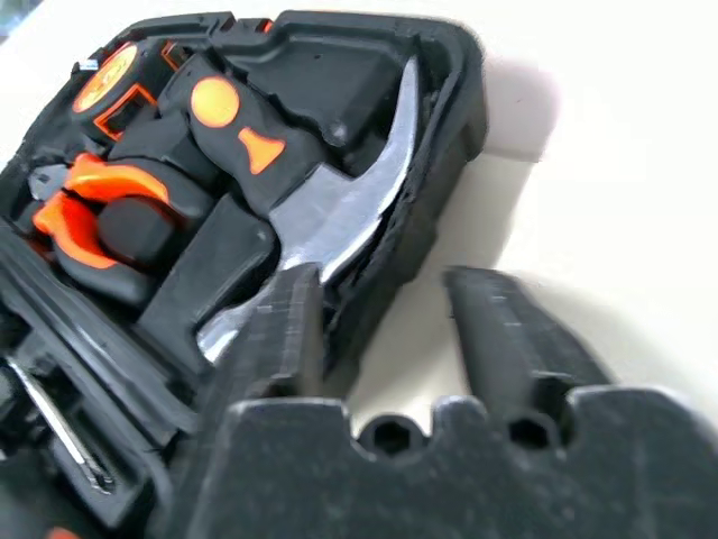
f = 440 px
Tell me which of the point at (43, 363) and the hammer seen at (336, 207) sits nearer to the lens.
the hammer seen at (336, 207)

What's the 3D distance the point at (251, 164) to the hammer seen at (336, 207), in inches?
1.6 in

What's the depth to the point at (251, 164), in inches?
5.9 in

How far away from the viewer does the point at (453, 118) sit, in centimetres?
12.5 cm

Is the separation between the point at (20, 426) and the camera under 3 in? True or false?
false

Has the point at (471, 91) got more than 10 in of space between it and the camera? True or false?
false

